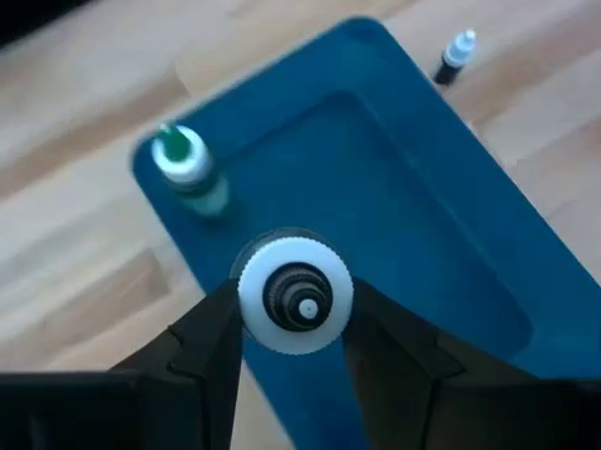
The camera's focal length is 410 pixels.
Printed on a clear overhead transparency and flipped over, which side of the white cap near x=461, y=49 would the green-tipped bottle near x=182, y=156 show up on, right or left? Right.
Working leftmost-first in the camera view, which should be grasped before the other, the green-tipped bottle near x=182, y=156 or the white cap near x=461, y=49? The green-tipped bottle.
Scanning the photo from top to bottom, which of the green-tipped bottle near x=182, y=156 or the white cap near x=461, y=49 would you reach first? The white cap.
